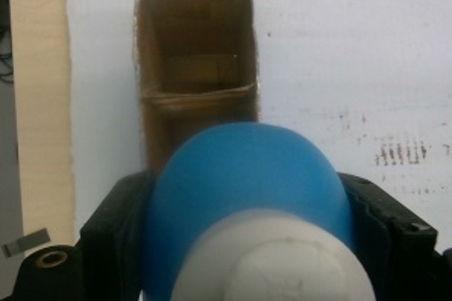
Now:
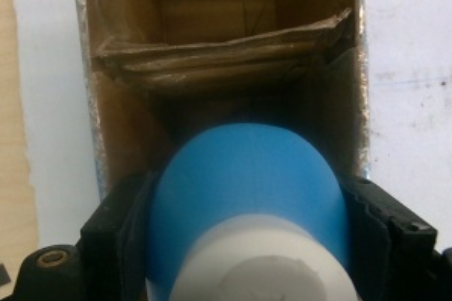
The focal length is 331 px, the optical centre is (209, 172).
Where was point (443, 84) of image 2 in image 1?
[341, 116]
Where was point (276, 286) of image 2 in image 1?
moved
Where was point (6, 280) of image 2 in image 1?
[47, 239]
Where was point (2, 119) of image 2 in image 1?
[54, 128]
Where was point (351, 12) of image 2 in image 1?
[254, 84]
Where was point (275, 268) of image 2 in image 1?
moved
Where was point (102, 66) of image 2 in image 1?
[144, 101]
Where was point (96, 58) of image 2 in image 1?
[142, 98]
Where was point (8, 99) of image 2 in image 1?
[60, 115]
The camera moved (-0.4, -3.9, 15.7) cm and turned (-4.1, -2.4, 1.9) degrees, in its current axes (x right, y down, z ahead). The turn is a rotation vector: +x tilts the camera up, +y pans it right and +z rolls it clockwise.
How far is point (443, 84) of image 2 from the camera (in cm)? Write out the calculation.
Match in image 1: (341, 116)
Lens distortion: small
With the camera's turn undone = (341, 116) rotated by (4.1, 2.4, -1.9) degrees = (357, 85)
Disparity in x = 357 - 443 = -86 px
Pixels from centre = 357 - 209 = 148 px
Depth = (focal length * move right - pixels from centre * move ahead) / disparity = (331 * (-0.4) - 148 * 15.7) / (-86) = (-132.4 - 2323.6) / (-86) = -2456 / (-86) = 28.6 cm
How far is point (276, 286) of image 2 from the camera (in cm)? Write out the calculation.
Match in image 1: it moved, so can't triangulate
Depth: about 5.2 cm
